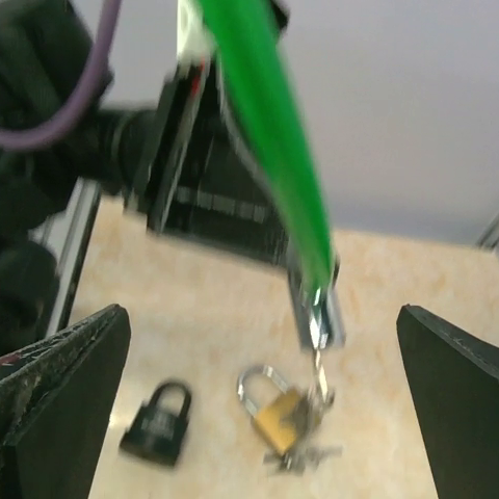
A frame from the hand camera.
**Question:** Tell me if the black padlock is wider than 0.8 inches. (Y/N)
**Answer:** Y

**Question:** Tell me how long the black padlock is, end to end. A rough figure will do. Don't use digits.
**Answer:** three inches

